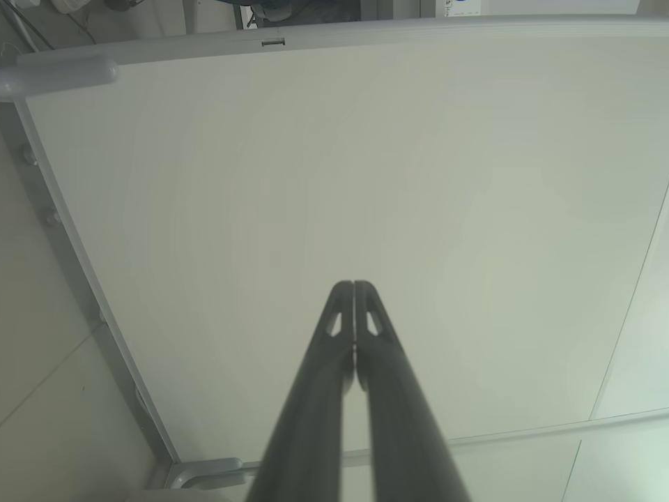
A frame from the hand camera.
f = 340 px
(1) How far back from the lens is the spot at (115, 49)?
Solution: It's 22.1 in away.
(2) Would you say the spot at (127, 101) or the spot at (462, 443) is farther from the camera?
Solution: The spot at (462, 443) is farther.
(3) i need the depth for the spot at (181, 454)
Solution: About 36.8 in from the camera.
